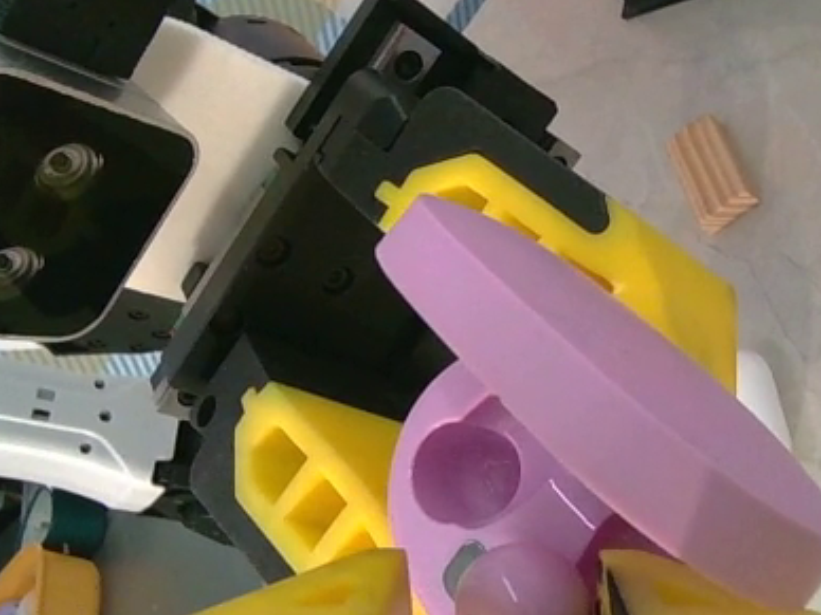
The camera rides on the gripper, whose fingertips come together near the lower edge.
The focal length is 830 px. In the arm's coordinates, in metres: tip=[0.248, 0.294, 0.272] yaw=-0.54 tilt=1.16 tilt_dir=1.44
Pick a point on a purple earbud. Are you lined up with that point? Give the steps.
Purple earbud: at (523, 603)
Spot straight below the gripper: (504, 593)
Gap right in the image ≈ 0.007 m
Gap up in the image ≈ -0.002 m
Image right, in the arm's axes = (cos(yaw), sin(yaw)) = (cos(-0.54), sin(-0.54)) = (0.858, -0.514)
Image up, in the arm's axes = (-sin(yaw), cos(yaw)) = (0.514, 0.858)
Move = gap right × image right + gap up × image up = 0.007 × (0.858, -0.514) + (-0.002) × (0.514, 0.858) = (0.005, -0.005) m
Target = tip + move = (0.248, 0.294) + (0.005, -0.005) = (0.253, 0.289) m
Distance to move = √(0.005² + (-0.005)²) = 0.007 m
Lined up (within 0.02 m)? 0.007 < 0.02, so yes
